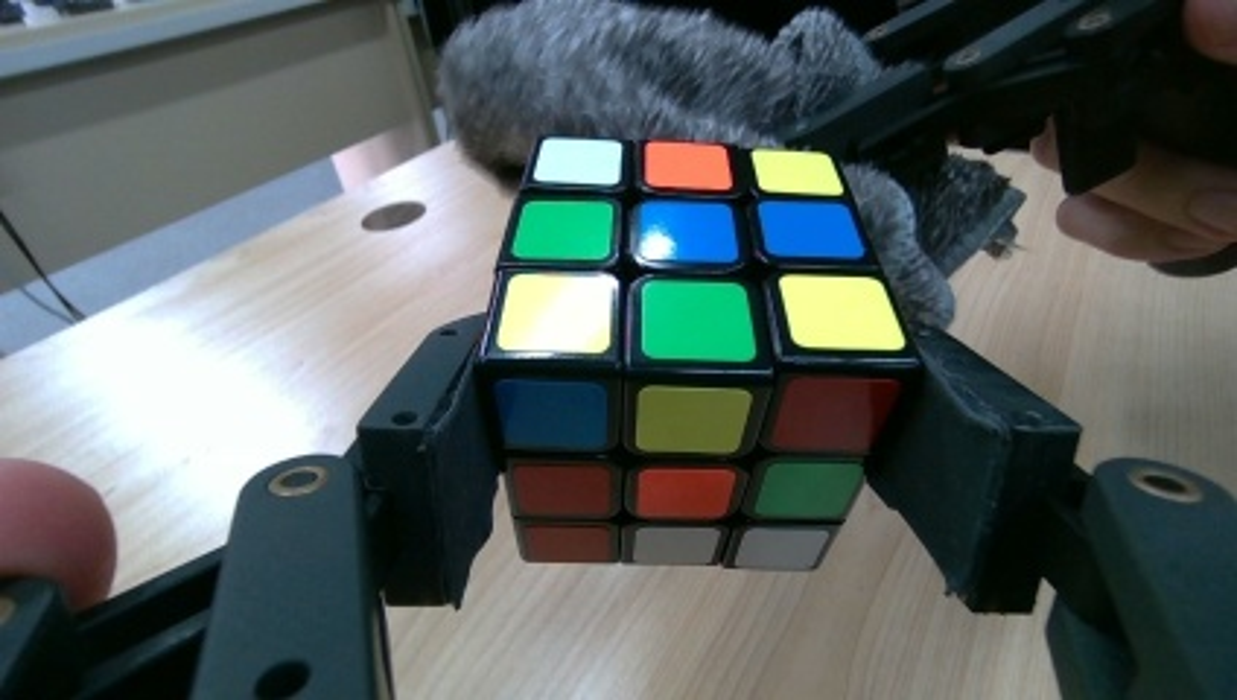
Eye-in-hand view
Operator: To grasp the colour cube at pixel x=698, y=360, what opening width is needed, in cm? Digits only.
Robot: 5.7
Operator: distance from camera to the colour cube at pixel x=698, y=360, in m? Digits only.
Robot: 0.082
